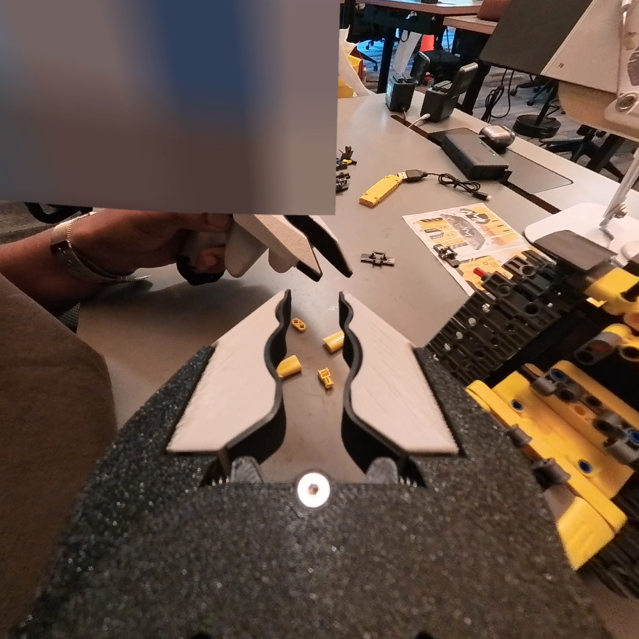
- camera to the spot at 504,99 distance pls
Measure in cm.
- Roughly 308.4 cm.
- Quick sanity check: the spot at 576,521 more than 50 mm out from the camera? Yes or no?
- Yes.
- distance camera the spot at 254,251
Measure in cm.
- Roughly 17.7 cm.
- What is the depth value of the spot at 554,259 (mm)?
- Roughly 319 mm.
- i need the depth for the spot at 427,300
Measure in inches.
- Roughly 10.8 in.
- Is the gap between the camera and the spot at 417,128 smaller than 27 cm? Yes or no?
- No.
